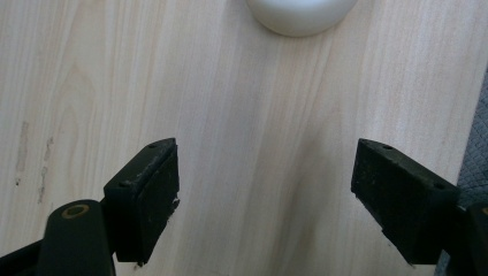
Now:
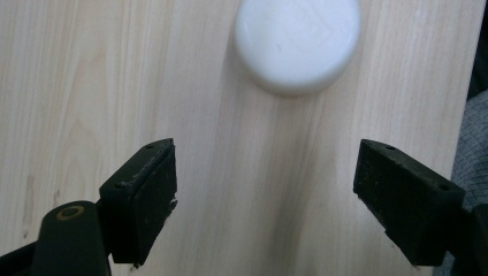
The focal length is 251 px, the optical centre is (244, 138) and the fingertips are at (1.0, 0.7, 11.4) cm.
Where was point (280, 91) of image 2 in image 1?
[285, 28]
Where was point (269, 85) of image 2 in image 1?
[274, 18]
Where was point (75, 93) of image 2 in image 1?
[73, 37]
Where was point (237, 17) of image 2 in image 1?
out of view
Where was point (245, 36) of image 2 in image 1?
out of view
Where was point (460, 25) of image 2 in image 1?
out of view
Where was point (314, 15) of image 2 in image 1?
out of view
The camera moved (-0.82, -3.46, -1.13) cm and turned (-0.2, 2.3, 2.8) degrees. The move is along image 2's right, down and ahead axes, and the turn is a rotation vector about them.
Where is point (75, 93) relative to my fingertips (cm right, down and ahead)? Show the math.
Same point in image 1: (73, 37)
Lens distortion: small
Corrected for the turn = (73, 37) rotated by (0.2, -2.3, -2.8) degrees = (53, 42)
Parallax in y = 42 - 93 = -51 px
Pixels from centre = 42 - 138 = -96 px
Depth = (focal length * move down - pixels from centre * move ahead) / parallax = (251 * (-3.46) - (-96) * (-1.13)) / (-51) = (-868.46 - 108.48) / (-51) = -976.94 / (-51) = 19.2 cm
Right of the camera = (x - centre x) * depth / focal length = (75 - 244) * 19.2 / 251 = -12.9 cm
Down from the camera = (y - centre y) * depth / focal length = (93 - 138) * 19.2 / 251 = -3.4 cm
From the fingertips = (right, down, depth) - fingertips = (-12.9, -3.4, 19.2) - (1.0, 0.7, 11.4) = (-13.9, -4.1, 7.8) cm
Would closing now pinch that exact spot? no
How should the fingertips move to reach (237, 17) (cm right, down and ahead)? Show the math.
Same point in image 1: out of view, so can't triangulate
Depth ≈ 13.1 cm
Right of the camera = (x - centre x) * depth / focal length = (237 - 244) * 13.1 / 251 = -0.4 cm
Down from the camera = (y - centre y) * depth / focal length = (17 - 138) * 13.1 / 251 = -6.3 cm
From the fingertips = (right, down, depth) - fingertips = (-0.4, -6.3, 13.1) - (1.0, 0.7, 11.4) = (-1.4, -7.0, 1.7) cm
Would closing now pinch that exact spot? no
